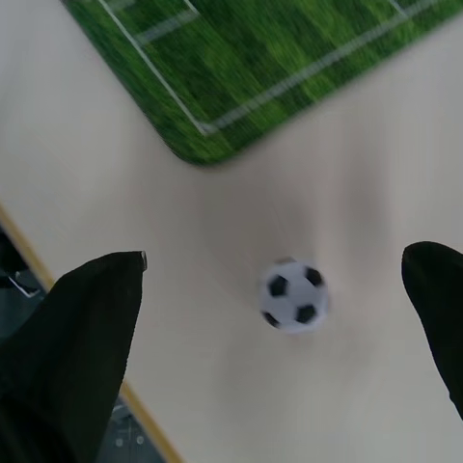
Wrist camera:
Quick check: width of the ball at (292, 294), in inches? Number only.

0.9

